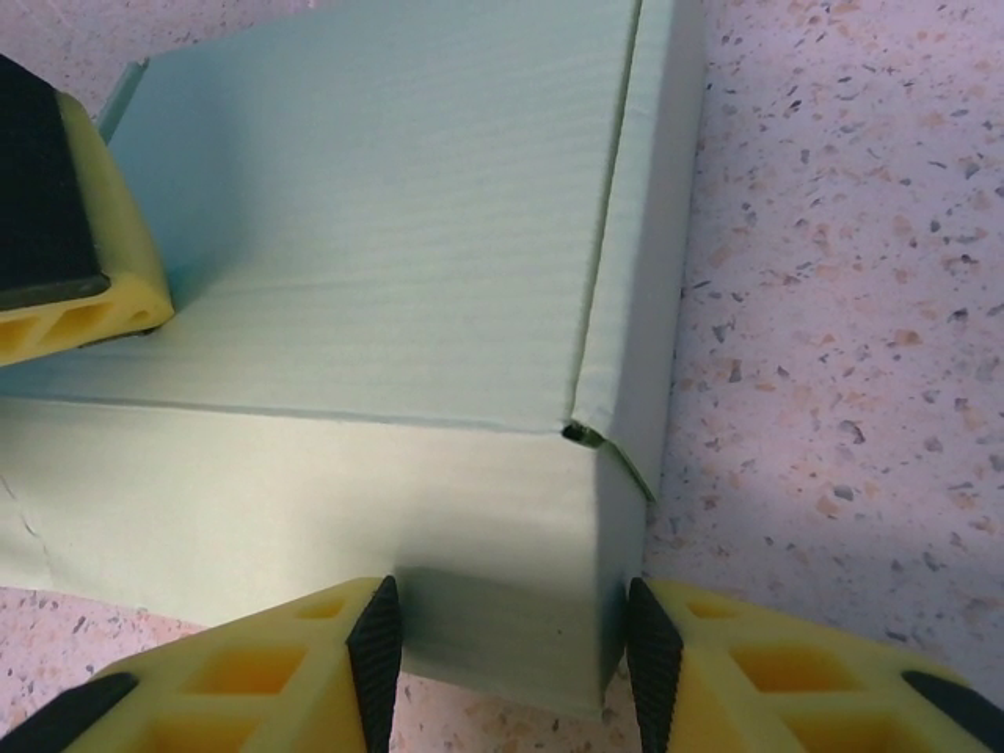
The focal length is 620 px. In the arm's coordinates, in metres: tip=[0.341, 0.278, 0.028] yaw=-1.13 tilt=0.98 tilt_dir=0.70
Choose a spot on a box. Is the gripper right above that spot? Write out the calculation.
Box: at (413, 204)
Where the gripper would land: (513, 611)
Gap right in the image ≈ -0.009 m
Gap up in the image ≈ 0.064 m
Image right, in the arm's axes = (cos(yaw), sin(yaw)) = (cos(-1.13), sin(-1.13)) = (0.427, -0.904)
Image up, in the arm's axes = (-sin(yaw), cos(yaw)) = (0.904, 0.427)
Move = gap right × image right + gap up × image up = -0.009 × (0.427, -0.904) + 0.064 × (0.904, 0.427) = (0.054, 0.035) m
Target = tip + move = (0.341, 0.278) + (0.054, 0.035) = (0.395, 0.313) m
Length of the move = √(0.054² + 0.035²) = 0.064 m
Lined up (within 0.02 m)? 0.064 ≥ 0.02, so no
